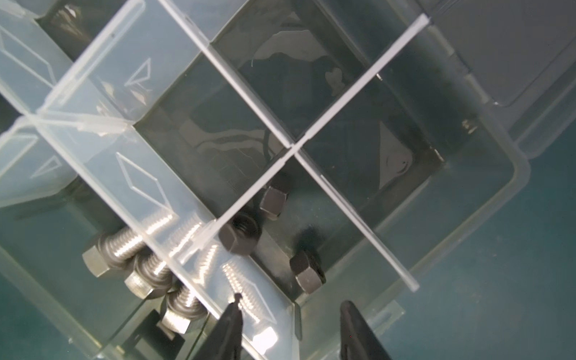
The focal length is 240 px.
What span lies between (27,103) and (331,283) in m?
0.162

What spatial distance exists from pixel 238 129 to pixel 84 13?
10.8cm

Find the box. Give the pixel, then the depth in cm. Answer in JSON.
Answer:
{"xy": [494, 200], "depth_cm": 11.1}

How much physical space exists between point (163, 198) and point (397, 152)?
0.133m

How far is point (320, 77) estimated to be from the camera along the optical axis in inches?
5.51

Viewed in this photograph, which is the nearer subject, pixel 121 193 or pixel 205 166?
pixel 121 193

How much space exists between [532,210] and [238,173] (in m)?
0.186

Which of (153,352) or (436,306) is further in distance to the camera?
(436,306)

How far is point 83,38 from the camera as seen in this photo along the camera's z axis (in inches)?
5.58

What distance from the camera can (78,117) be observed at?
0.111 meters

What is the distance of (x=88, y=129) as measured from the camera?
11.2cm

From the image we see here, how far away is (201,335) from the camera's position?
16.0cm

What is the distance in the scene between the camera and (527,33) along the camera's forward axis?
13.7 centimetres

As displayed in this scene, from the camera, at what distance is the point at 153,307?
147 millimetres

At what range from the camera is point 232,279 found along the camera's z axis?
0.413 ft

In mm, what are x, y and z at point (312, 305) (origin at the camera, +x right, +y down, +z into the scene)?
(15, 70, 146)

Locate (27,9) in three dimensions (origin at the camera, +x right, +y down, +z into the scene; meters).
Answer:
(-0.145, -0.089, 0.134)
